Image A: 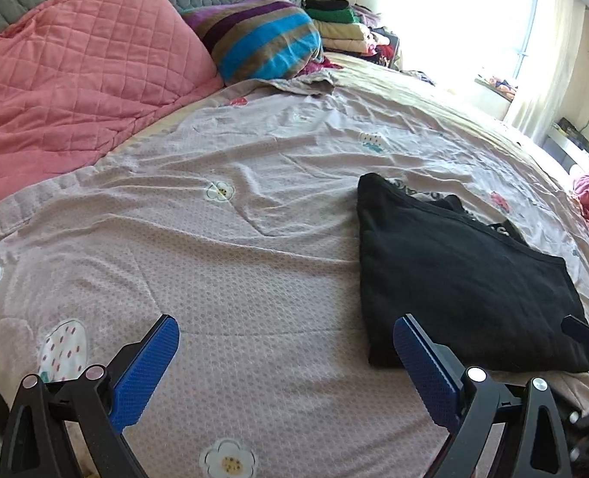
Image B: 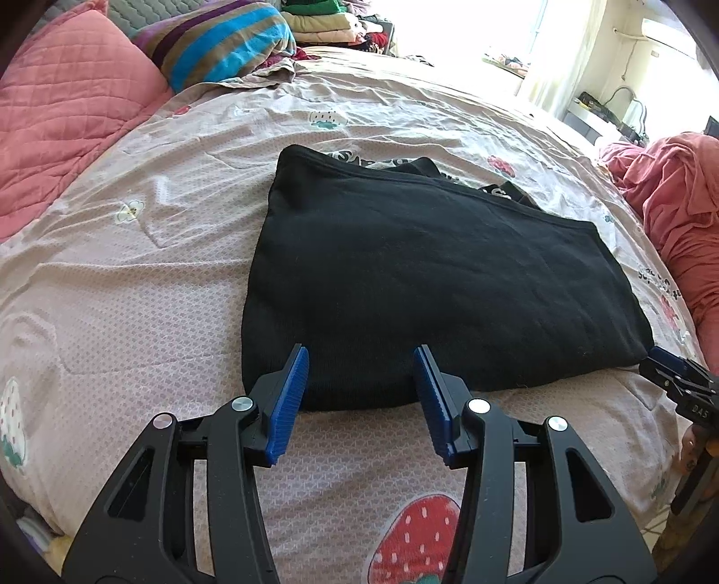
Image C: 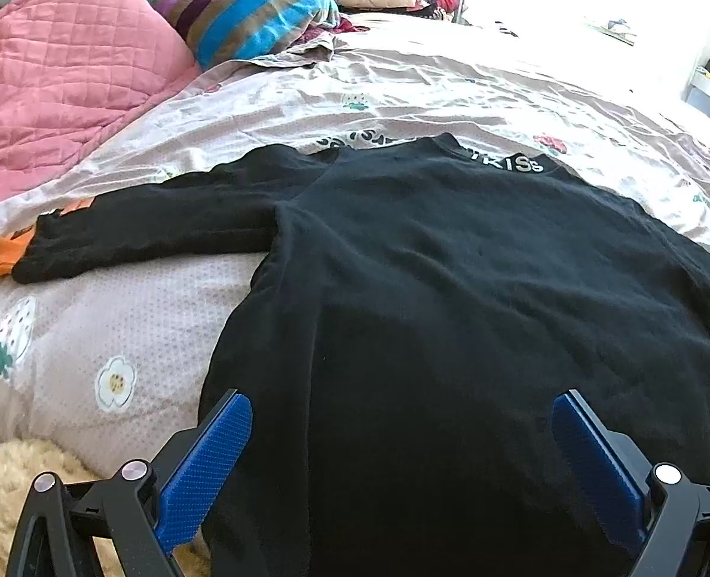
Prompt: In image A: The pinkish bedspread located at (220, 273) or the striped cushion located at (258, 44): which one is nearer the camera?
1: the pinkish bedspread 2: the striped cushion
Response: 1

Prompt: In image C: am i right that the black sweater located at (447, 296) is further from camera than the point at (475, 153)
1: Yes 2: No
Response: 2

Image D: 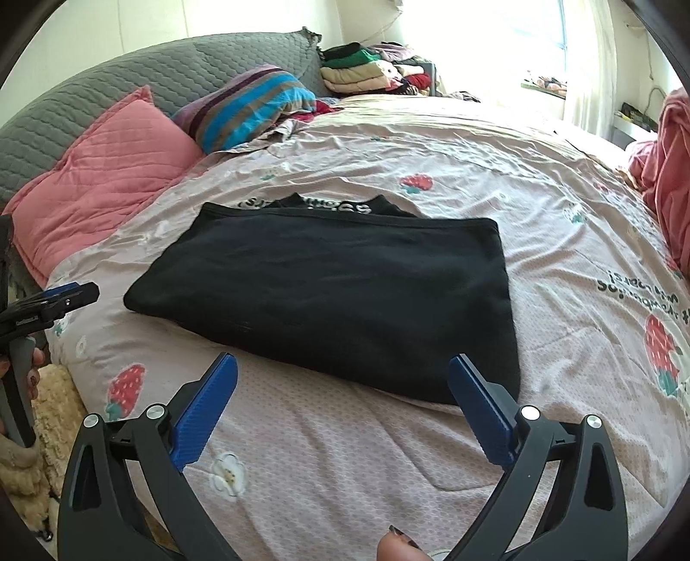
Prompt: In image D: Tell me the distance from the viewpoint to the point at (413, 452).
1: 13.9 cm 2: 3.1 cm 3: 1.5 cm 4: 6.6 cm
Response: 1

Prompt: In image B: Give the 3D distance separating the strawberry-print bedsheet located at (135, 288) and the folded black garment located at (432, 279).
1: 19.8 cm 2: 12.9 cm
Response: 1

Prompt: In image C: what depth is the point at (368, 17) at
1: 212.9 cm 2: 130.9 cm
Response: 2

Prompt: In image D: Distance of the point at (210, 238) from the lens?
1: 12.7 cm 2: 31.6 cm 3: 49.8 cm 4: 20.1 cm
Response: 2

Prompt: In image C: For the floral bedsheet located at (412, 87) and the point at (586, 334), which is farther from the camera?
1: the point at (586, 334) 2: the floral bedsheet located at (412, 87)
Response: 2

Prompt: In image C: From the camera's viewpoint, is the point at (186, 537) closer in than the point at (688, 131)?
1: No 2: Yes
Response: 2

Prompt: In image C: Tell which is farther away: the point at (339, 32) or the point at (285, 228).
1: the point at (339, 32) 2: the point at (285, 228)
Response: 1

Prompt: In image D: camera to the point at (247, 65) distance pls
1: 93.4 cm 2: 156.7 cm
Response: 1

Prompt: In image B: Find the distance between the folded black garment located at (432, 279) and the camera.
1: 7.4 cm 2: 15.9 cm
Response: 2

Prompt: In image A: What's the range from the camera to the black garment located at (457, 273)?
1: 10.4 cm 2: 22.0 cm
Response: 2

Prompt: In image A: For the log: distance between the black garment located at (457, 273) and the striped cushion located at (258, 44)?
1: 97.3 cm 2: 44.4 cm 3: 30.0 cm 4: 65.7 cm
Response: 4

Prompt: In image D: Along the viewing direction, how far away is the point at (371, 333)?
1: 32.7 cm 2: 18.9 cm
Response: 2

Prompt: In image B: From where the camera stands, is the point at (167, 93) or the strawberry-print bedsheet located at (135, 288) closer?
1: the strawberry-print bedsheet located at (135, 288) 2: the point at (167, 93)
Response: 1

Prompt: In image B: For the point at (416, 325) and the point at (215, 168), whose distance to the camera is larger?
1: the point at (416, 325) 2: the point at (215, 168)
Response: 2

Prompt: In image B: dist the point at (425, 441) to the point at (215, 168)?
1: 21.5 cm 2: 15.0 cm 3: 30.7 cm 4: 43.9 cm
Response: 3

